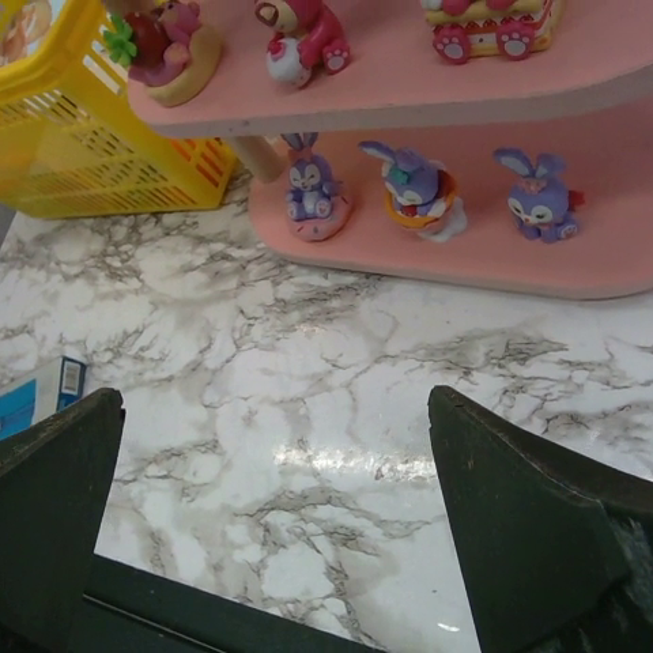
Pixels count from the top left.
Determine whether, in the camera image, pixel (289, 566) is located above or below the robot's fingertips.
below
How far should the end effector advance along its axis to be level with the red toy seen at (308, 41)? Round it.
20 cm
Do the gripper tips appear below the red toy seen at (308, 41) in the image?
yes
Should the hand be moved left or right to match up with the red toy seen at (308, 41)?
right
